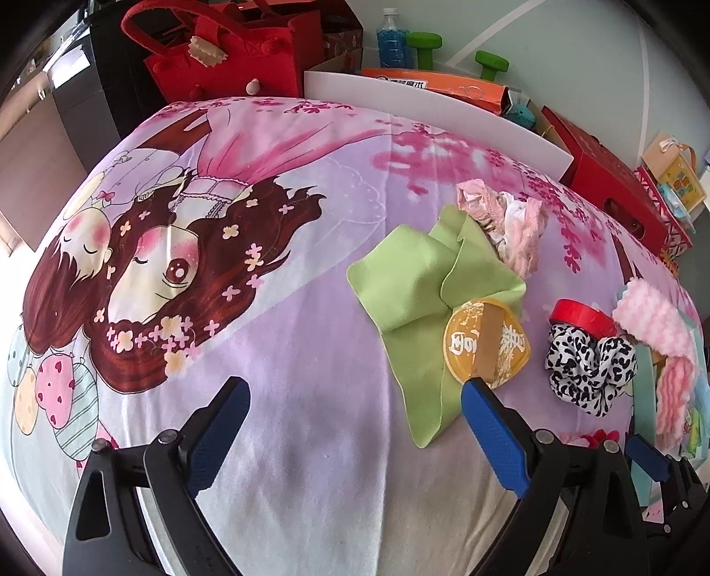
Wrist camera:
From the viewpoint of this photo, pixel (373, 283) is 16 centimetres away.
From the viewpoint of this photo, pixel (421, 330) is 15 centimetres away.
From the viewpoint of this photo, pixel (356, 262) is 17 centimetres away.
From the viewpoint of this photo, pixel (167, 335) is 14 centimetres away.
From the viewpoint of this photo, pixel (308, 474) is 11 centimetres away.
